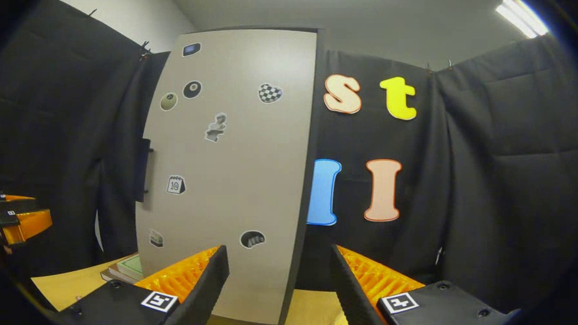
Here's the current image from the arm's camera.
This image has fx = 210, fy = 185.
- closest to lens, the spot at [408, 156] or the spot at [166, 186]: the spot at [166, 186]
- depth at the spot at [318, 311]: 509 millimetres
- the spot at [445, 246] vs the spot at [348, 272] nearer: the spot at [348, 272]
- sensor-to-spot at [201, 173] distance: 360 millimetres
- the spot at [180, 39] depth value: 381 millimetres
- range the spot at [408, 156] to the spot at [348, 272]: 948 millimetres
